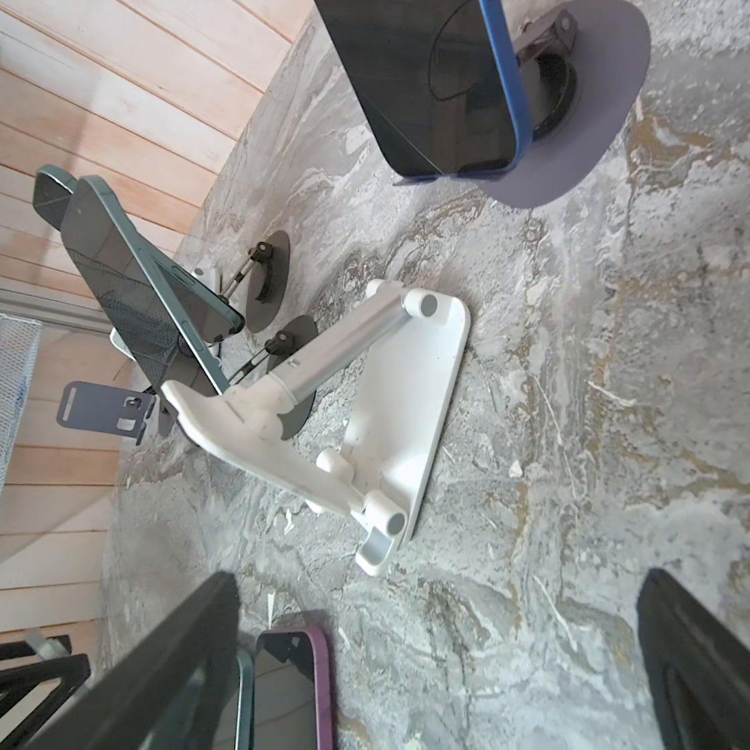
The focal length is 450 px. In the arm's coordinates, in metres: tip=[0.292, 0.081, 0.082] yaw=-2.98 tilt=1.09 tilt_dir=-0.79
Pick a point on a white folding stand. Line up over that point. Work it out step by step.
White folding stand: pixel (366, 478)
Where the gripper would land: (601, 565)
Error right in the image ≈ -0.115 m
Error up in the image ≈ 0.029 m
Image right, in the arm's axes = (cos(yaw), sin(yaw)) = (cos(-2.98), sin(-2.98)) = (-0.987, -0.161)
Image up, in the arm's axes = (-sin(yaw), cos(yaw)) = (0.161, -0.987)
Move = error right * image right + error up * image up = -0.115 * (-0.987, -0.161) + 0.029 * (0.161, -0.987) = (0.118, -0.010) m
Target = tip + move = (0.292, 0.081) + (0.118, -0.010) = (0.410, 0.071) m
Distance to move = sqrt(0.118^2 + (-0.010)^2) = 0.118 m
Already lined up (within 0.02 m)? 0.118 >= 0.02, so no
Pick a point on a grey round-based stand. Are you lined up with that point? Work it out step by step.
Grey round-based stand: pixel (609, 53)
Where the gripper would land: (601, 565)
Error right in the image ≈ 0.029 m
Error up in the image ≈ 0.170 m
Image right, in the arm's axes = (cos(yaw), sin(yaw)) = (cos(-2.98), sin(-2.98)) = (-0.987, -0.161)
Image up, in the arm's axes = (-sin(yaw), cos(yaw)) = (0.161, -0.987)
Move = error right * image right + error up * image up = 0.029 * (-0.987, -0.161) + 0.170 * (0.161, -0.987) = (-0.001, -0.172) m
Target = tip + move = (0.292, 0.081) + (-0.001, -0.172) = (0.291, -0.091) m
Distance to move = sqrt((-0.001)^2 + (-0.172)^2) = 0.172 m
Lined up (within 0.02 m)? 0.172 >= 0.02, so no
